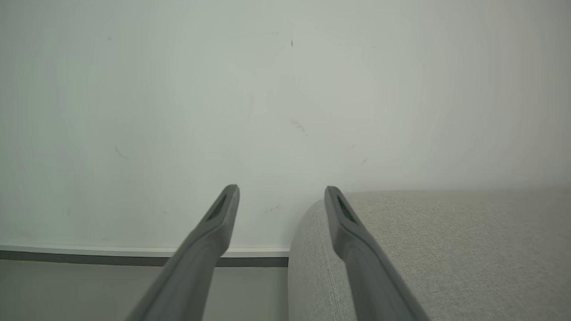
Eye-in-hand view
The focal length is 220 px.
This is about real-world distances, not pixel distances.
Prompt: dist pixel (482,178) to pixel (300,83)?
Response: 0.540 meters

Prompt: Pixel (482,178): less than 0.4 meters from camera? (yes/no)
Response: no

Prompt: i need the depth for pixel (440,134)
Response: 0.511 meters

